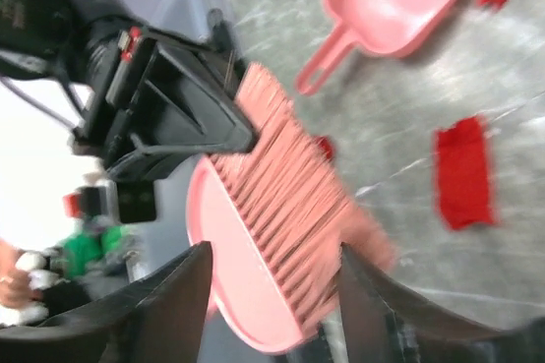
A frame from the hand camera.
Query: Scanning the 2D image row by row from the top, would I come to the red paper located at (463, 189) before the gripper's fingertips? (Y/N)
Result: Y
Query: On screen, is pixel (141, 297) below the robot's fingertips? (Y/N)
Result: Y
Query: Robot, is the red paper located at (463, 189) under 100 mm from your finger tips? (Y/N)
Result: N
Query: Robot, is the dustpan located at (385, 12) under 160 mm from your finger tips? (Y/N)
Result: N
